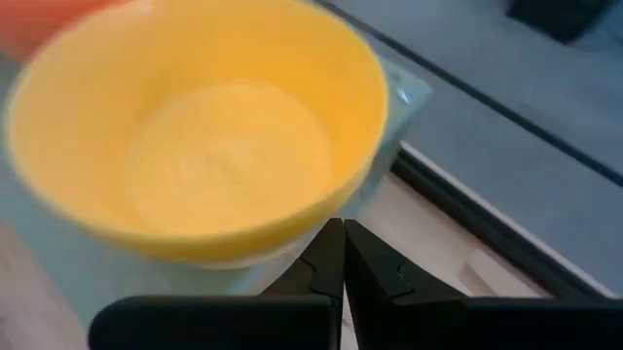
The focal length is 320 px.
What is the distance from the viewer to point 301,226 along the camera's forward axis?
0.10m

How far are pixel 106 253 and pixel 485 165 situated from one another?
1535 millimetres

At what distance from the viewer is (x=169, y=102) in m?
0.15

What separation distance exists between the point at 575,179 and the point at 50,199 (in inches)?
74.09

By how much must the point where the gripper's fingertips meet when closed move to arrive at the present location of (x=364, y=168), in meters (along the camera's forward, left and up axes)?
(0.001, -0.007, 0.022)

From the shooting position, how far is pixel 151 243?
89 mm

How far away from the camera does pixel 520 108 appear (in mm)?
1664

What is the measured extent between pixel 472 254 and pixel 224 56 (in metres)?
0.27

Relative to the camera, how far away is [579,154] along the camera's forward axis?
5.017ft

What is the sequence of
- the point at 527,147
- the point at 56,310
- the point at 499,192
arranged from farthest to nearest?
the point at 527,147 → the point at 499,192 → the point at 56,310

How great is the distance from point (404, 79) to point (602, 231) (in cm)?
163.0

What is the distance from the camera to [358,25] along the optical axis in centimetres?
198.5

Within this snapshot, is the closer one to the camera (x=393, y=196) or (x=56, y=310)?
(x=56, y=310)

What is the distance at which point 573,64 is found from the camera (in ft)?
6.31

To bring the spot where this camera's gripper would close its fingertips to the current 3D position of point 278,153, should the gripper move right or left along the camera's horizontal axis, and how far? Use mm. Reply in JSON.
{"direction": "left", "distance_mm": 26}

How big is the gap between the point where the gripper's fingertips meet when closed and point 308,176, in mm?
35

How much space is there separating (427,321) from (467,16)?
2.56m

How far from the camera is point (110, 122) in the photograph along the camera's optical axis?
0.13 m

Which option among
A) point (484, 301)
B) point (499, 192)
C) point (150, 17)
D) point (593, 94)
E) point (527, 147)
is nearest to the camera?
point (484, 301)

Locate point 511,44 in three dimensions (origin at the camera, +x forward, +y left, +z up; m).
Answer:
(1.979, -1.256, 0.850)

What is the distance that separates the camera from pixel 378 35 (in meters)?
1.95

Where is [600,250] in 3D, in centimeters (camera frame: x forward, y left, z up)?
(127.3, -116.8, -29.3)

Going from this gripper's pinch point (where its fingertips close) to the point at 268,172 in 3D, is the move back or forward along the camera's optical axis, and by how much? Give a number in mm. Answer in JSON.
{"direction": "forward", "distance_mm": 27}

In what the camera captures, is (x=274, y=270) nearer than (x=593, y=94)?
Yes

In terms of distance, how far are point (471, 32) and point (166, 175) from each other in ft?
7.73

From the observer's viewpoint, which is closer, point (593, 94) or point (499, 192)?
point (499, 192)

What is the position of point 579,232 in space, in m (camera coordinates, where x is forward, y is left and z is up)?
(1.308, -1.116, -0.228)
